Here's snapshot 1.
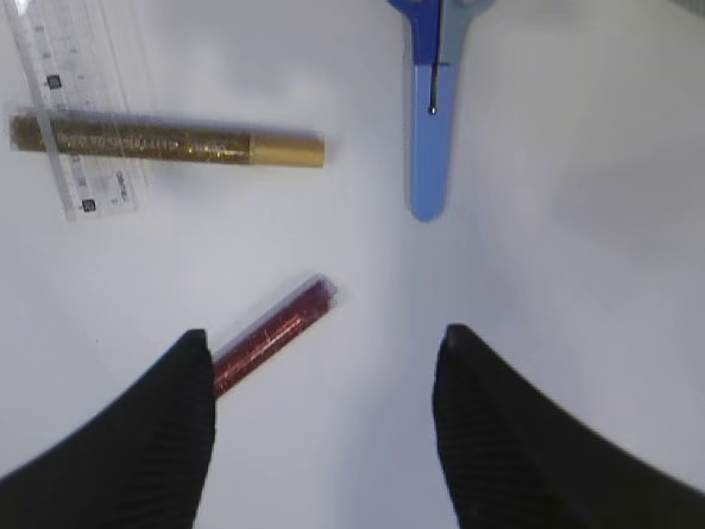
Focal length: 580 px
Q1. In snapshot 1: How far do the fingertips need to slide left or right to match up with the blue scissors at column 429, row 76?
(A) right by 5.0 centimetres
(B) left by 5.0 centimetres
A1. (A) right by 5.0 centimetres

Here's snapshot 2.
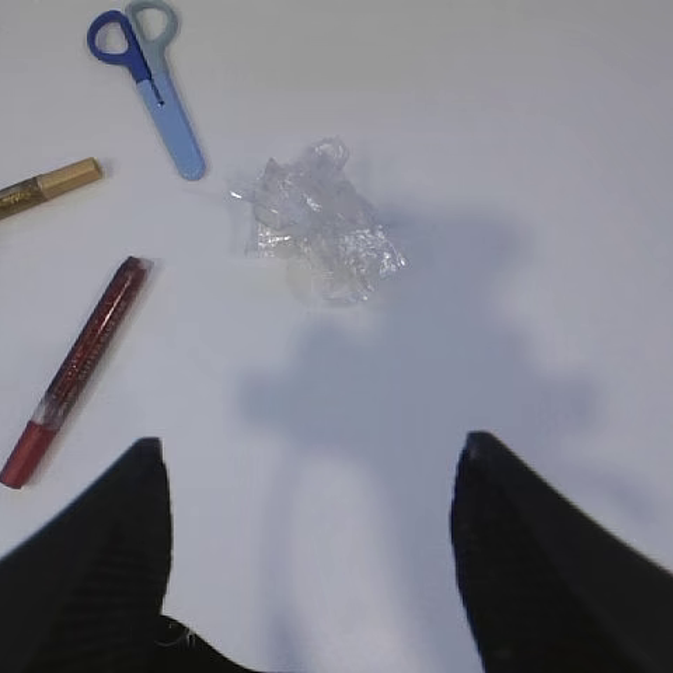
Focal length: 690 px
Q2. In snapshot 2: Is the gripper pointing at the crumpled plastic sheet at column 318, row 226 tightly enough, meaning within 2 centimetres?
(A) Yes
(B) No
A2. (B) No

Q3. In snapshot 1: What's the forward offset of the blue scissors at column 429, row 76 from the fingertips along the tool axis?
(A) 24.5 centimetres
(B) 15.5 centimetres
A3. (B) 15.5 centimetres

